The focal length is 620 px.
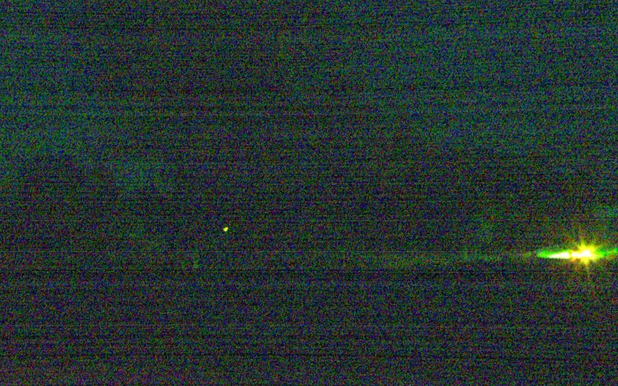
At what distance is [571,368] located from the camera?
10.8 metres

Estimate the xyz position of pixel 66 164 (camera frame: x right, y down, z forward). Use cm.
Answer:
(-2122, -260, 5193)

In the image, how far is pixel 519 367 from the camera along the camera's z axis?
11.1m

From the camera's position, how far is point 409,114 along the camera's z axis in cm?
1241

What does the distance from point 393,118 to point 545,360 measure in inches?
210

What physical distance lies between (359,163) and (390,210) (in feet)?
8.10

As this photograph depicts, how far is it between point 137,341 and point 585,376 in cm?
806

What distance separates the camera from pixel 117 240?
12714mm

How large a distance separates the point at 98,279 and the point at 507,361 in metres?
8.51

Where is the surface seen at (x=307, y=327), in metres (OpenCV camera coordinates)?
(-0.07, 4.32, 20.47)

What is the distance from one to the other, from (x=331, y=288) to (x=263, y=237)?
3764 centimetres

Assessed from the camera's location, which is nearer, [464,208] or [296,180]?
[296,180]

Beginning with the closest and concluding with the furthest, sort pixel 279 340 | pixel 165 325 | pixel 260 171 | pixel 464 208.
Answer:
pixel 165 325 → pixel 260 171 → pixel 279 340 → pixel 464 208

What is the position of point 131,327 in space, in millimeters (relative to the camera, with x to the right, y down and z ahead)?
(-3768, 2790, 12628)

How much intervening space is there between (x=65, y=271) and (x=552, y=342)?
36.3 ft

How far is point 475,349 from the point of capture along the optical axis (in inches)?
536

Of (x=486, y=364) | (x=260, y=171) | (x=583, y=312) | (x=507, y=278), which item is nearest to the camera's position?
(x=486, y=364)

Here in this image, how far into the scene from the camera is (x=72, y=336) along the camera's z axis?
11759mm

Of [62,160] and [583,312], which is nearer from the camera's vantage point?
[583,312]

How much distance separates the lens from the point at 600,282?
38.3m

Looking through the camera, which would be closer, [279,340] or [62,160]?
[279,340]

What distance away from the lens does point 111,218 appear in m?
13.5

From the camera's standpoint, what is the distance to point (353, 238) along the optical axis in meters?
12.4
